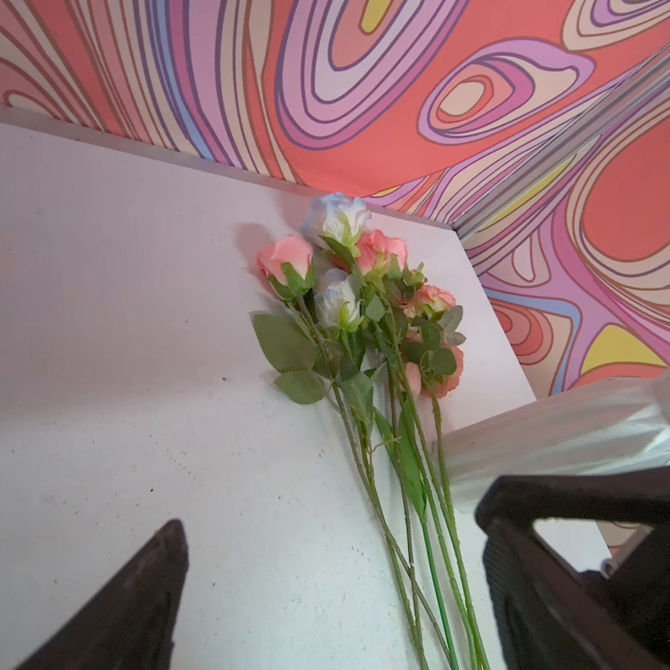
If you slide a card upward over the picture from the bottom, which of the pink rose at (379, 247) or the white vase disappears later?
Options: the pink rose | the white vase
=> the pink rose
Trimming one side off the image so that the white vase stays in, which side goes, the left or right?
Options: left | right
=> left
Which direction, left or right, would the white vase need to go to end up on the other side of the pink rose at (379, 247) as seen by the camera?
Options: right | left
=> left
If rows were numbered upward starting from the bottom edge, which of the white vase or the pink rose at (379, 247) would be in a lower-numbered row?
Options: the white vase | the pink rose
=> the white vase
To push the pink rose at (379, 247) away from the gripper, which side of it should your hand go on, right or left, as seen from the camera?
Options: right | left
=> left
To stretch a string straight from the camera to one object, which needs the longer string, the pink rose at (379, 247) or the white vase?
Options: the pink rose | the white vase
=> the pink rose
